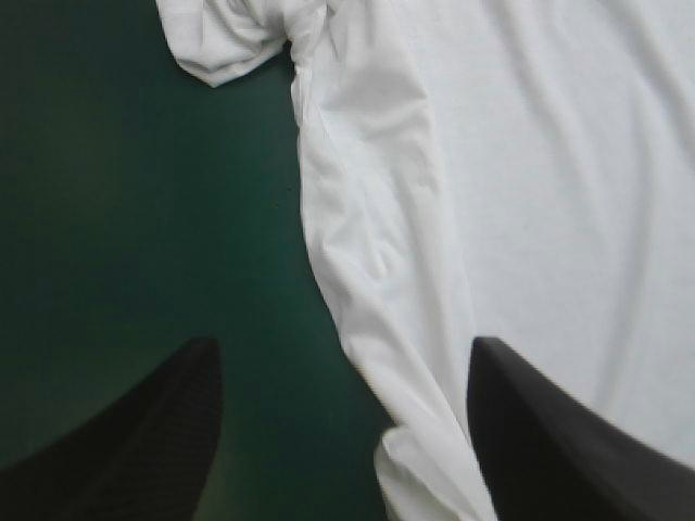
### From where this photo was taken, how far away is the bunched sleeve at (227, 42) (centimeters)? Round it.
39

### Looking at this photo, is the surface at (642, 284) or the surface at (205, 21) farther from where the picture was taken?
surface at (205, 21)

### Say the depth of the surface at (291, 429). [centimeters] Round it.
33

